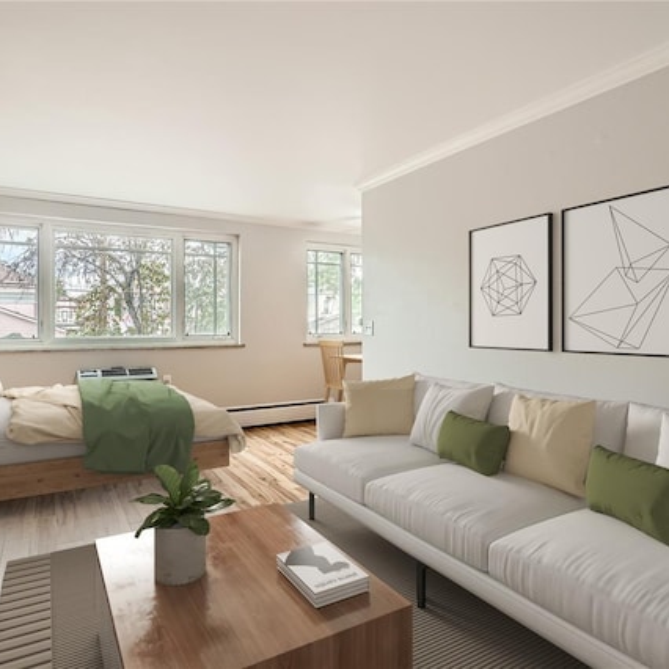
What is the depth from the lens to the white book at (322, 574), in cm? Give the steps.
Opposite edges: (276, 556), (369, 589)
True span across the line of sight ≈ 30.8 cm
Span in the image = √((369 - 276)² + (589 - 556)²) = 99 px
Focal length ≈ 510 px
Depth = focal length · true span / span in the image = 510 · 30.8 / 99 = 158.7 cm
